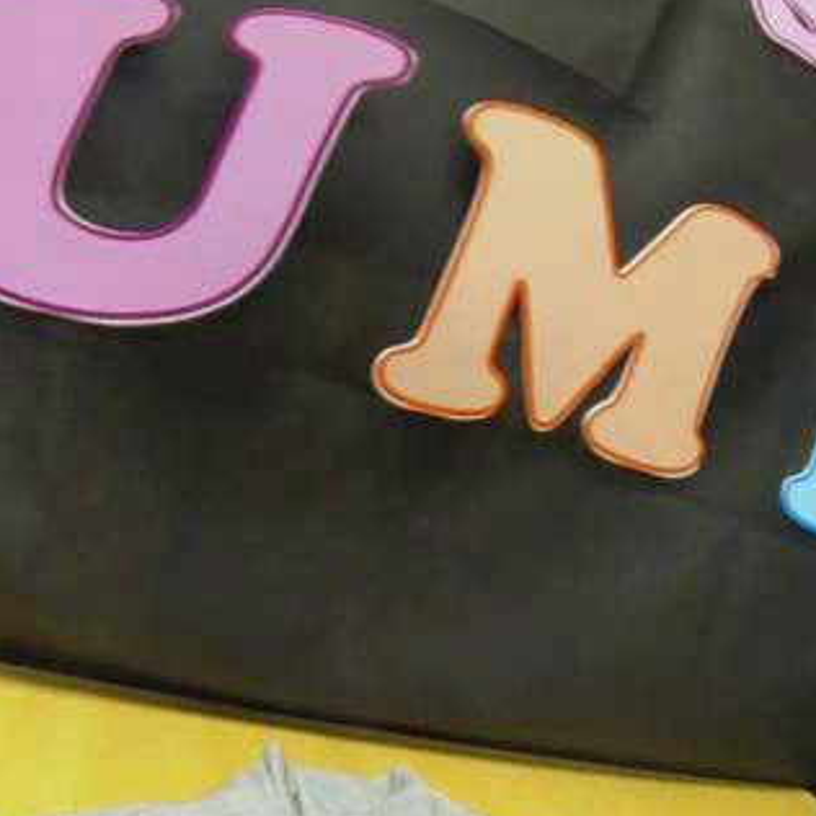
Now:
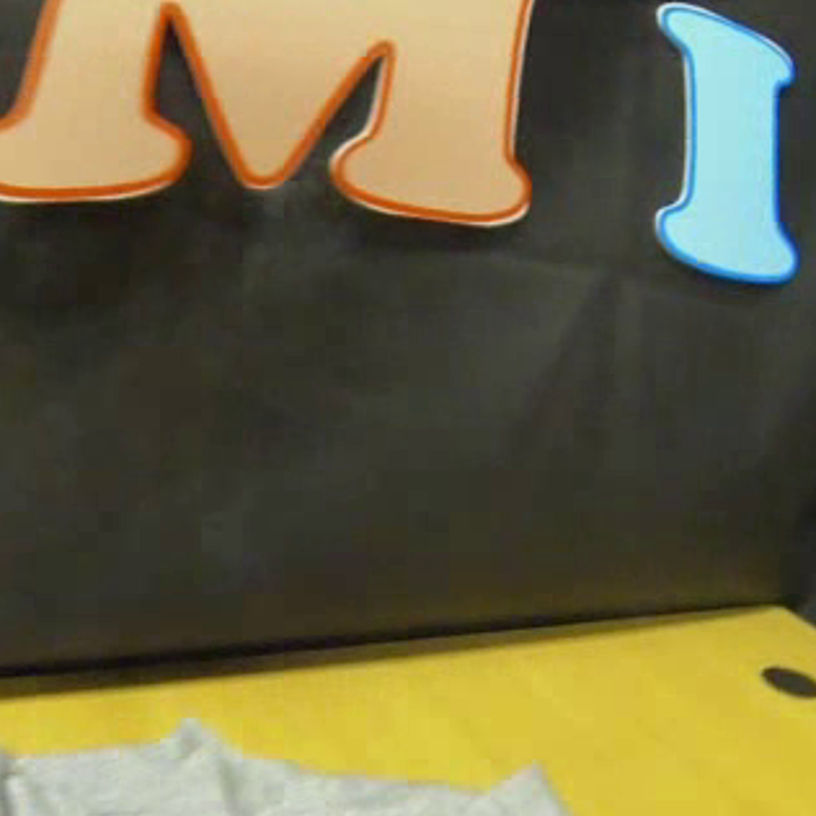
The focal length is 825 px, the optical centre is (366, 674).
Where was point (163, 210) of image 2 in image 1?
[478, 427]
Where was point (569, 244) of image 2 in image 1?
[718, 496]
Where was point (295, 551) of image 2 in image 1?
[488, 672]
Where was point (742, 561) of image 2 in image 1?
[783, 751]
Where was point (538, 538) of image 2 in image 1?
[646, 698]
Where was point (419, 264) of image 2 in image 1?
[618, 496]
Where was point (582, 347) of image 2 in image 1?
[711, 571]
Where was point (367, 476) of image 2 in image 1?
[549, 633]
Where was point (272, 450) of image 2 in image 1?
[496, 603]
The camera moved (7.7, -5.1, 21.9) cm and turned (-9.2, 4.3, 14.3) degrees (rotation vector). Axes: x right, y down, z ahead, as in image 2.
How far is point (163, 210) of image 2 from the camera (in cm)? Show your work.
In image 1: (478, 427)
Lens distortion: too large to triangulate
Depth by eye ~ 34.1 cm
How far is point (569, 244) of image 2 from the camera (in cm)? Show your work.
In image 1: (718, 496)
Lens distortion: too large to triangulate
Depth by eye ~ 44.2 cm
